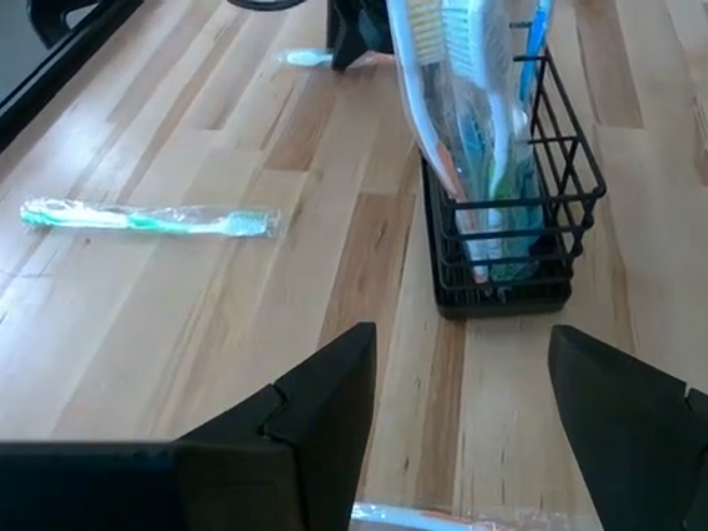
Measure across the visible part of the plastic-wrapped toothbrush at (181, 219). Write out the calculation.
Physical size ~ 19.8 cm
Opposite edges: (21, 211), (280, 224)
Size in pixels = sqrt((280 - 21)**2 + (224 - 211)**2) = 259 px
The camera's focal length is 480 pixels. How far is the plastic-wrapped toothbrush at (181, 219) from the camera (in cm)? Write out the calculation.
Depth = focal length * physical size / size in pixels = 480 * 19.8 / 259 = 36.7 cm
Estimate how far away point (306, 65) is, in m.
0.466
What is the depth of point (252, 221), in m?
0.338
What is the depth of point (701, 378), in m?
0.264
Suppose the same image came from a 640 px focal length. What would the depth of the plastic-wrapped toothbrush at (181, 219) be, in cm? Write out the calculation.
Depth = focal length * physical size / size in pixels = 640 * 19.8 / 259 = 48.9 cm
